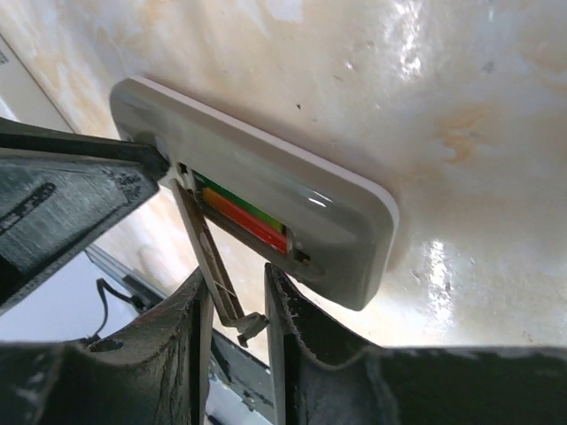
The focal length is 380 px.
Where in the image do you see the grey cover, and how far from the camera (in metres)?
[215, 266], 0.136 metres

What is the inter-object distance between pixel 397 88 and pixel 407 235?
0.04 meters

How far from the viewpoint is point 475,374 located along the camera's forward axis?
0.03m

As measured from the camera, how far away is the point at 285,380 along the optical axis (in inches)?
3.42

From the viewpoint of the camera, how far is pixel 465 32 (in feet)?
0.25

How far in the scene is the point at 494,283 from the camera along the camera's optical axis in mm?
106

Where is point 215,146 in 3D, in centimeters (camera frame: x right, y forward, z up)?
(-2.3, 12.6, 2.2)

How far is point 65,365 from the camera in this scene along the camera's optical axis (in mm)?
33

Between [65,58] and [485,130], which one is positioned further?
[65,58]

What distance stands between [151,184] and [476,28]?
0.10 meters

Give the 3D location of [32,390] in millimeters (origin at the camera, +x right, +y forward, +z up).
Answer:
(-21, 29, -15)

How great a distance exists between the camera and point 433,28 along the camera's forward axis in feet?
0.26

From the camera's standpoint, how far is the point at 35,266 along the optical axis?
136 mm

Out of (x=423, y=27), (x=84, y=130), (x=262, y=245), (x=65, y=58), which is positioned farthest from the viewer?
(x=84, y=130)

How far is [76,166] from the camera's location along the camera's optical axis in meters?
0.12

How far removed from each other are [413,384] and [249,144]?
9.7 cm

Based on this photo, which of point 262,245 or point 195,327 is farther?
point 262,245

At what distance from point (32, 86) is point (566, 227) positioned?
326 millimetres

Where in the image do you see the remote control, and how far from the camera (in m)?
[336, 222], 0.106 m
